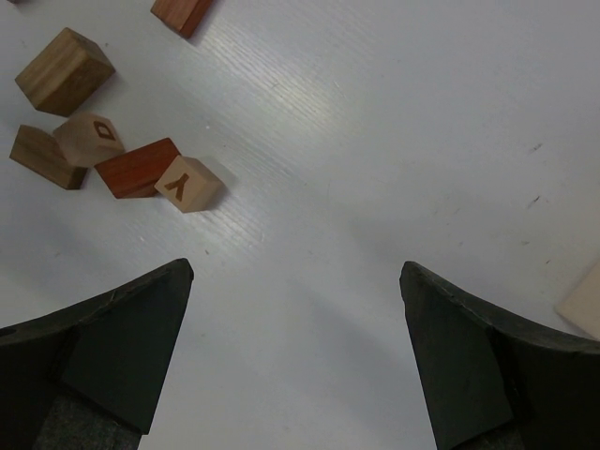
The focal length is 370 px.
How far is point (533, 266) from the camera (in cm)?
25.4
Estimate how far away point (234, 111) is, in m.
0.279
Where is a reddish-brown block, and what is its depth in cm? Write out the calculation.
Location: (132, 173)
Edge pixels: (134, 151), (150, 196)
Size in pixels = sqrt((150 - 134)**2 + (196 - 151)**2) = 48 px
Physical size ~ 3.5 cm
Distance from the camera = focal length * physical size / size in pixels = 370 * 3.5 / 48 = 27.0 cm
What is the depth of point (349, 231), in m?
0.273
